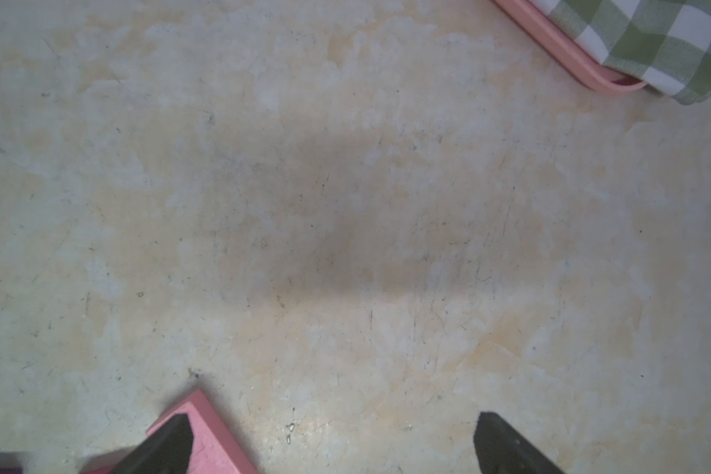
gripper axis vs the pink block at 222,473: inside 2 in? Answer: no
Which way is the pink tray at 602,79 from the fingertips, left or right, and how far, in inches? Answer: Relative to the jaws, the side-to-side position of the pink tray at 602,79 is 6.5 in to the right.
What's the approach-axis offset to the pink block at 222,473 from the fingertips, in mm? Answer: The fingertips would draw even with the pink block at 222,473 after a forward move of 26 mm.
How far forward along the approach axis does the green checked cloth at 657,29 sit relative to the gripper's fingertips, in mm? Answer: Ignoring sideways offset, the green checked cloth at 657,29 is ahead of the fingertips along the gripper's pointing direction by 162 mm.
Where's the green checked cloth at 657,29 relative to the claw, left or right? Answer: To line up with the green checked cloth at 657,29, the gripper must shift right.
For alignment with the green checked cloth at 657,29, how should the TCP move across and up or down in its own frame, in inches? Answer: The alignment correction needed for the green checked cloth at 657,29 in the gripper's frame is 7.9 in to the right and 4.8 in up.
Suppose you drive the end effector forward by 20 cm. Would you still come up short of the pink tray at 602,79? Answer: no
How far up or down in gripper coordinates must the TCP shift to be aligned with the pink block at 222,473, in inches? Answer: The up/down offset of the pink block at 222,473 from the tool axis, in the gripper's own frame, is 3.2 in down.
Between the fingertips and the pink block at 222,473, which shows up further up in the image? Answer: The fingertips are further up in the image.
